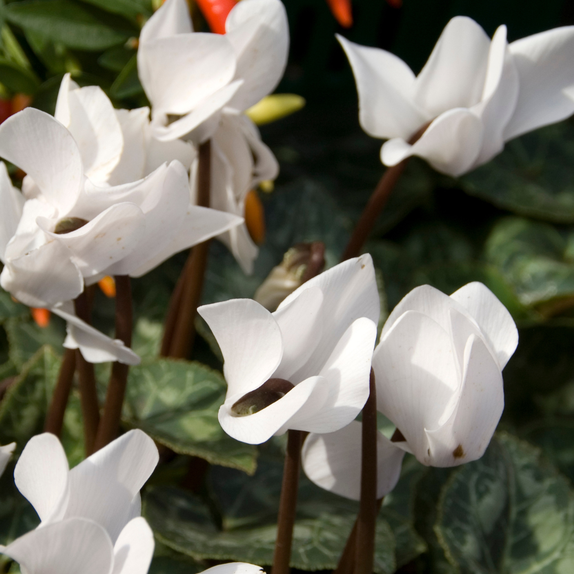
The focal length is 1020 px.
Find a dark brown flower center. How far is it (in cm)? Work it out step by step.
Location: (261, 397)
Edges: (233, 413), (289, 382)
Apparent span = √((289 - 233)² + (413 - 382)²) = 64 px
Physical span ≈ 1.5 cm
Depth = focal length · physical span / apparent span = 1020 · 1.5 / 64 = 23.9 cm
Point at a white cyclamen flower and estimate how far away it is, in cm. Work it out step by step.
Location: (299, 354)
Edges: (223, 428), (374, 280)
Apparent span = √((374 - 223)² + (428 - 280)²) = 211 px
Physical span ≈ 5.0 cm
Depth = focal length · physical span / apparent span = 1020 · 5.0 / 211 = 24.2 cm
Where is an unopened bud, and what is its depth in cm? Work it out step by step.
Location: (291, 273)
Edges: (259, 303), (323, 243)
Apparent span = √((323 - 259)² + (303 - 243)²) = 88 px
Physical span ≈ 3.0 cm
Depth = focal length · physical span / apparent span = 1020 · 3.0 / 88 = 34.8 cm
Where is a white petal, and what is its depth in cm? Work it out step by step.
Location: (416, 378)
Edges: (414, 311), (420, 461)
Apparent span = √((420 - 414)² + (461 - 311)²) = 150 px
Physical span ≈ 3.6 cm
Depth = focal length · physical span / apparent span = 1020 · 3.6 / 150 = 24.5 cm
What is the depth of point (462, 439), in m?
0.24
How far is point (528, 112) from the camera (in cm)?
32.5
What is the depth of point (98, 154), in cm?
28.1
